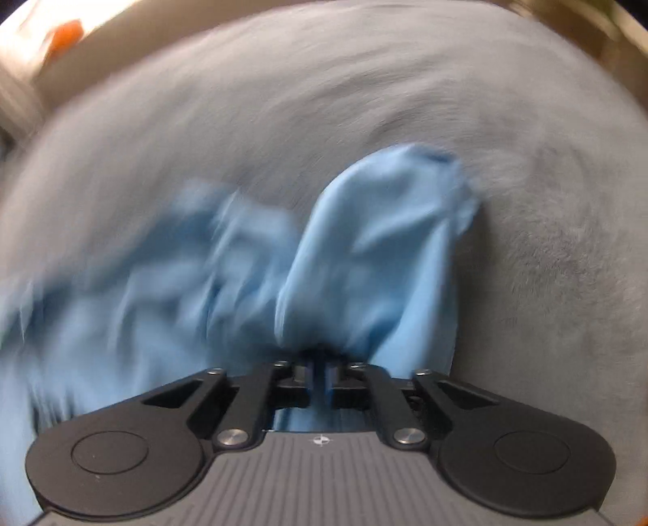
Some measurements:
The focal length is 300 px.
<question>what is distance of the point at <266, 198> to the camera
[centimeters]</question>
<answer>Approximately 20.1 cm.</answer>
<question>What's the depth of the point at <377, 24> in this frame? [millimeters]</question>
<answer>It's roughly 292 mm from the lens.</answer>
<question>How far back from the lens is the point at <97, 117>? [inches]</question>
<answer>Depth: 13.6 in.</answer>
